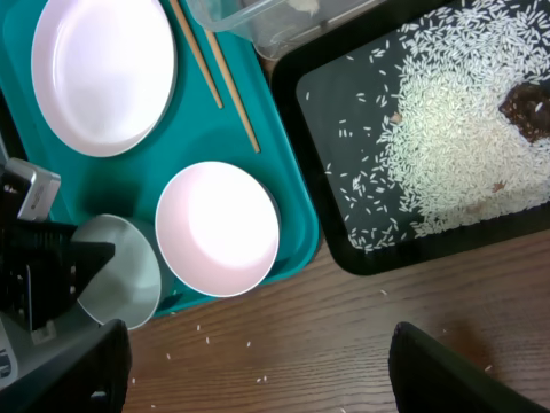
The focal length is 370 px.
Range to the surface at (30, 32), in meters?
0.414
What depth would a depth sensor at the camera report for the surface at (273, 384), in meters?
0.382
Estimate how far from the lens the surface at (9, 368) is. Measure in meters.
0.374
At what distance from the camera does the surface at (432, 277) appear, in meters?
0.317
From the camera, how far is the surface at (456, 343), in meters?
0.318
